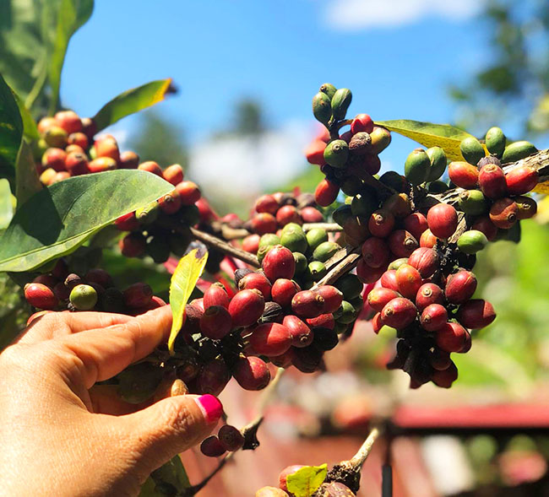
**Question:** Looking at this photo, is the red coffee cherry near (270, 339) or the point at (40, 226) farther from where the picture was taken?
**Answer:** the point at (40, 226)

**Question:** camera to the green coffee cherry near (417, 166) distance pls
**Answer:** ~13.5 inches

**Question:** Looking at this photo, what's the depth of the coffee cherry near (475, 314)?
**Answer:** ~12.8 inches

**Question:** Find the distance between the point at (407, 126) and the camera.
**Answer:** ~14.6 inches

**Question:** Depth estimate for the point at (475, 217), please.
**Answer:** ~13.3 inches

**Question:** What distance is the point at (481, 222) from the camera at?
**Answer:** ~13.2 inches

